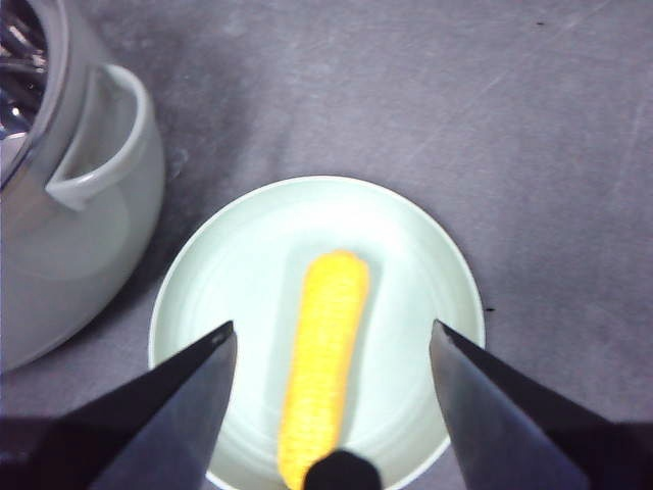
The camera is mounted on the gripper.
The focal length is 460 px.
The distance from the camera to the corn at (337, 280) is 10.7 in.
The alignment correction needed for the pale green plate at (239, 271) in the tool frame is 2.5 in left and 2.3 in down.
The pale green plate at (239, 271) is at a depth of 12.3 in.
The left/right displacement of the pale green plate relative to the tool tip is 2.5 in left.
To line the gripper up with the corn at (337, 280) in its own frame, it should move 0.1 in right and 1.8 in down.
